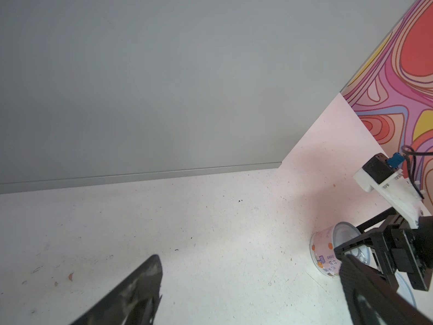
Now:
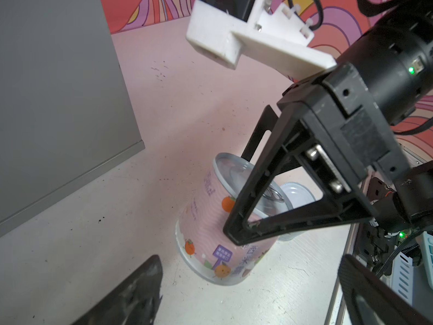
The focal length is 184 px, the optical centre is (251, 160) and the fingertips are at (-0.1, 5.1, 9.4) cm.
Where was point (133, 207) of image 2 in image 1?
[259, 205]
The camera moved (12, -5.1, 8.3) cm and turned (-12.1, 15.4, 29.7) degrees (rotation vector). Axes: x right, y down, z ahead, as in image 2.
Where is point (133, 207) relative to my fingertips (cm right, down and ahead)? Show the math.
In image 1: (259, 205)
Lens distortion: small
Corrected for the turn = (259, 205) rotated by (12.1, -15.4, -29.7) degrees = (223, 170)
Shift in x = 223 - 133 = 90 px
Pixels from centre = 223 - 251 = -28 px
Depth = (focal length * move right - pixels from centre * move ahead) / shift = (184 * 12 - (-28) * 8.3) / 90 = (2208 - (-232.4)) / 90 = 2440.4 / 90 = 27.1 cm
Right of the camera ≈ -17.4 cm
Down from the camera ≈ 6.5 cm
From the fingertips = (right, down, depth) - fingertips = (-17.4, 6.5, 27.1) - (-0.1, 5.1, 9.4) = (-17.3, 1.4, 17.7) cm
Would the fingertips close on that exact spot? no
